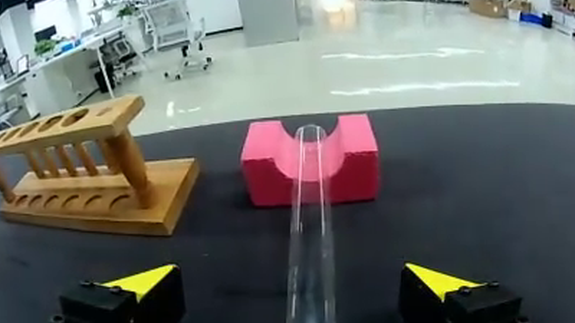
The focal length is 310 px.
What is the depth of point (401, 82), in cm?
236.3
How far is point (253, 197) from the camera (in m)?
0.191
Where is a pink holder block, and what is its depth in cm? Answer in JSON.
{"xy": [269, 174], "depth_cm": 17.9}
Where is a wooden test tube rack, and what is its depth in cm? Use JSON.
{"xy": [86, 167], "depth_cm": 22.1}
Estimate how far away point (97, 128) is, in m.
0.134
